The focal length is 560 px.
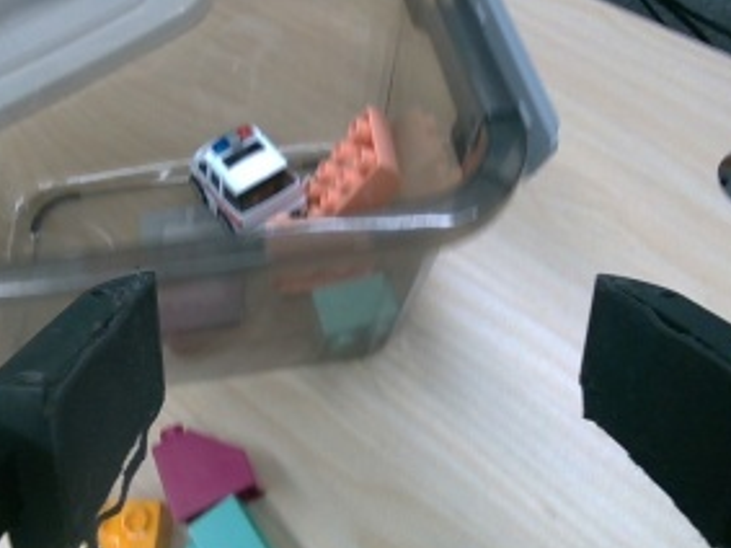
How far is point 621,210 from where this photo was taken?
302mm

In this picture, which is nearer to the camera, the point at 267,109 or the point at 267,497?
the point at 267,497

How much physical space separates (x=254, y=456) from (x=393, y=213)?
5.56 inches

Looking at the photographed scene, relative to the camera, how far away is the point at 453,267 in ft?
0.92

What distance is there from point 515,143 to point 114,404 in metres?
0.12

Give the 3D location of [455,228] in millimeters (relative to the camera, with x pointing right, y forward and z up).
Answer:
(22, 141, 11)

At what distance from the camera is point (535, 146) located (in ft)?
0.60

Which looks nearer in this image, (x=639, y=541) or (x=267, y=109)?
(x=639, y=541)

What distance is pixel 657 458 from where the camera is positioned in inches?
3.25

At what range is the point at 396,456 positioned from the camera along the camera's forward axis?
23.6 cm

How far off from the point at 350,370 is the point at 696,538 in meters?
0.15

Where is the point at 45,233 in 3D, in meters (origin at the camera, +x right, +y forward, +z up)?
(-0.170, 0.283, 0.021)

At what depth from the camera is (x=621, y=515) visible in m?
0.23

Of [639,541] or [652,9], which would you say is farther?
[652,9]

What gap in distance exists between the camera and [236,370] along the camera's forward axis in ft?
0.80

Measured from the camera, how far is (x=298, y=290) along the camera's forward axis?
17.6 cm

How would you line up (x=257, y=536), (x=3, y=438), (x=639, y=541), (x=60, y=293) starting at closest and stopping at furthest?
(x=3, y=438) → (x=60, y=293) → (x=257, y=536) → (x=639, y=541)

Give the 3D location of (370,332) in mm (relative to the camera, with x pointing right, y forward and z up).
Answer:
(2, 229, -24)

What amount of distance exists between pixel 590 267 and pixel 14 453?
27.0cm

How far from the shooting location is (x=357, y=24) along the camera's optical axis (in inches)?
10.16

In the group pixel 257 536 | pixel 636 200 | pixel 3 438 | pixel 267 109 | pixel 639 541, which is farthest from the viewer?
pixel 267 109

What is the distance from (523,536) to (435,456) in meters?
0.04

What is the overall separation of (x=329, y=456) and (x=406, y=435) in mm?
34
